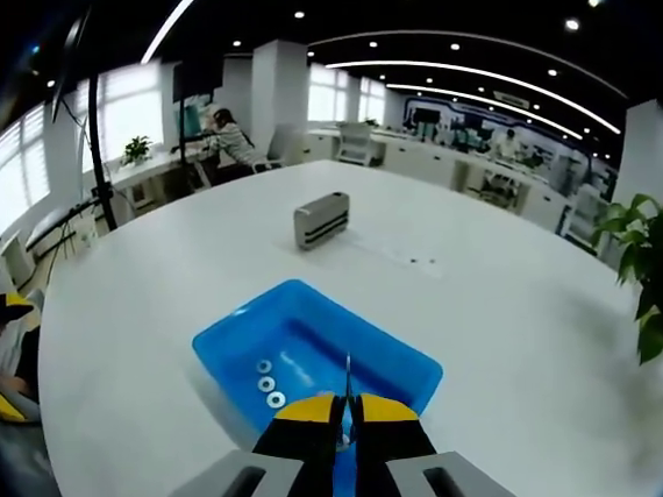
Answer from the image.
The distance separating the blue container seen at (318, 345) and the spot at (433, 297) is roughly 0.17 m.
Relative to the camera, the blue container seen at (318, 345) sits at a depth of 0.23 m.
The distance between the camera and the spot at (364, 221) comes out to 0.49 m.
Straight-line distance, the spot at (364, 221) to the spot at (356, 89): 6.48 m.
From the viewpoint of this photo, the spot at (356, 89) is 5.45 m away.
Of the spot at (279, 72) and the spot at (433, 297), the shallower in depth is the spot at (433, 297).
